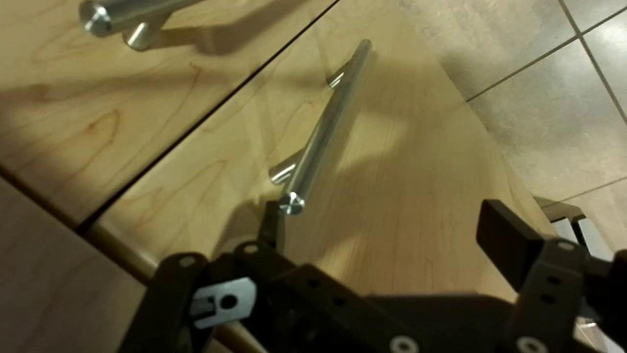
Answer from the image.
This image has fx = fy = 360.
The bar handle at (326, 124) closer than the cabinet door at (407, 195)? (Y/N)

Y.

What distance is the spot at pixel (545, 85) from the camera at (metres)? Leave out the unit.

0.725

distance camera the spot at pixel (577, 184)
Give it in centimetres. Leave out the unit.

82.6

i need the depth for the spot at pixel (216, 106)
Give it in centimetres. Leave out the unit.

17.9

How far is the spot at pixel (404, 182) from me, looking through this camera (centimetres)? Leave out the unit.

30.4

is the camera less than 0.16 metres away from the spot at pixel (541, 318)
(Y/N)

Y.

